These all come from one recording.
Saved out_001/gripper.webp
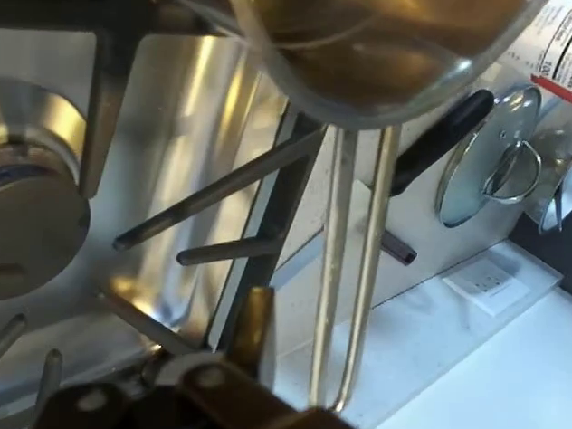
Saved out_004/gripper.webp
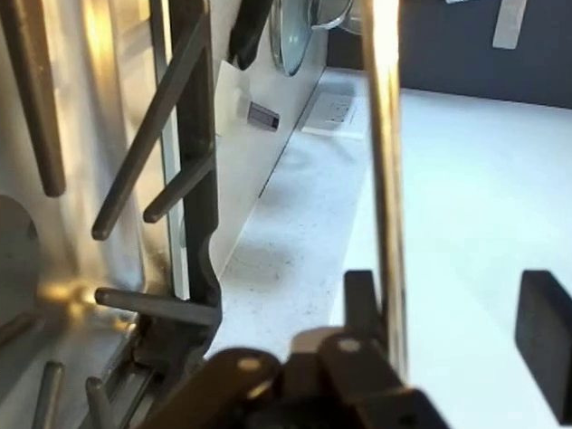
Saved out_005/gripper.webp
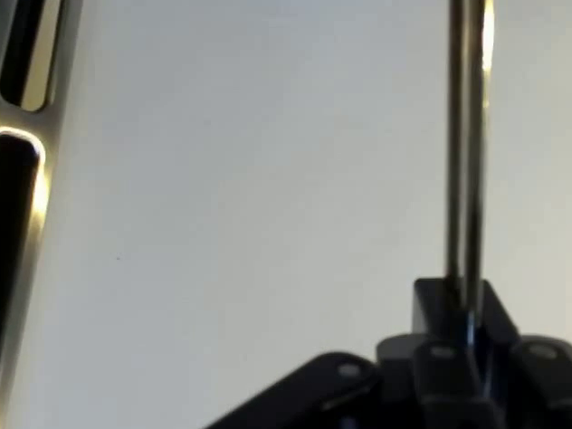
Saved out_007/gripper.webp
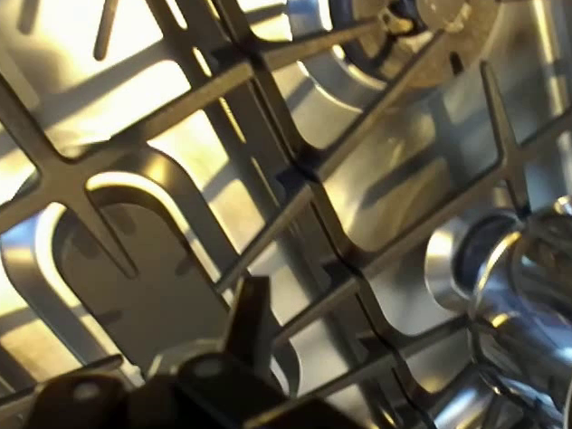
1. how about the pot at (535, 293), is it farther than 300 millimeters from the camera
Yes
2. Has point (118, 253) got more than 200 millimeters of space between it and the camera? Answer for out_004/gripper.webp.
Yes
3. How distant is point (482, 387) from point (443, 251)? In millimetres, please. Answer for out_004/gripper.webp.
Roughly 184 millimeters
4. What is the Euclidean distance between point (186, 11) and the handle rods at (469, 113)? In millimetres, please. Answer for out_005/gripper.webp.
Roughly 261 millimeters
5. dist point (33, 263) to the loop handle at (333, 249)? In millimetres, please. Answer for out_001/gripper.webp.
Roughly 159 millimeters
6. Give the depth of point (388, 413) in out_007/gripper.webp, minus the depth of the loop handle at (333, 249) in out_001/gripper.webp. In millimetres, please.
273 millimeters
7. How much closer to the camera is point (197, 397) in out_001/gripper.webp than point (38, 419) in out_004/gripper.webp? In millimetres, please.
115 millimeters
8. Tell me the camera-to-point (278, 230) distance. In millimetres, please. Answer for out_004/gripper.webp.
Roughly 652 millimeters
